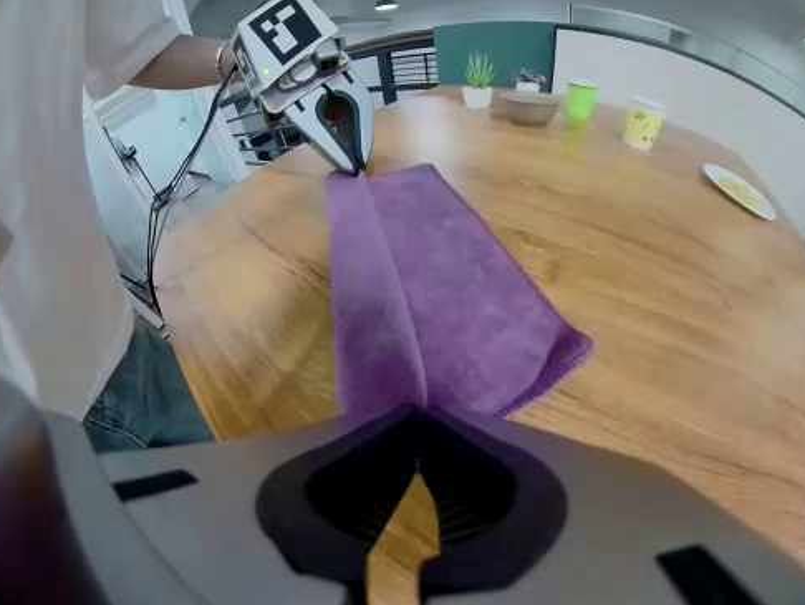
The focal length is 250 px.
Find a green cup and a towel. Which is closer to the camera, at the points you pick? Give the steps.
Green cup: pixel (580, 91), depth ≈ 38.3 cm
Towel: pixel (439, 319), depth ≈ 16.1 cm
Compare the depths: 16.1 < 38.3
Closer: towel
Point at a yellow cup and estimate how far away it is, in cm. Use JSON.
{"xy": [638, 128], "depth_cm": 30.8}
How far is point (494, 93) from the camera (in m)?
0.621
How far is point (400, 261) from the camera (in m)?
0.199
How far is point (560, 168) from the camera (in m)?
0.285
